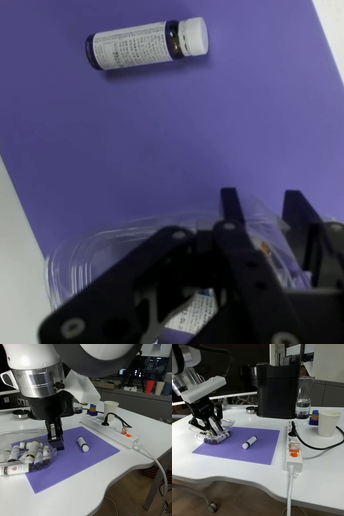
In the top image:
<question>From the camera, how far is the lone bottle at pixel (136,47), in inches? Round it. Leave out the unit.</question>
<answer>9</answer>
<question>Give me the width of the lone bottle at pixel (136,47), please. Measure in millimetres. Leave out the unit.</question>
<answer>24</answer>
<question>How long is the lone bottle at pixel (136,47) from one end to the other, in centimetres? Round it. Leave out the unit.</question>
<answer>8</answer>
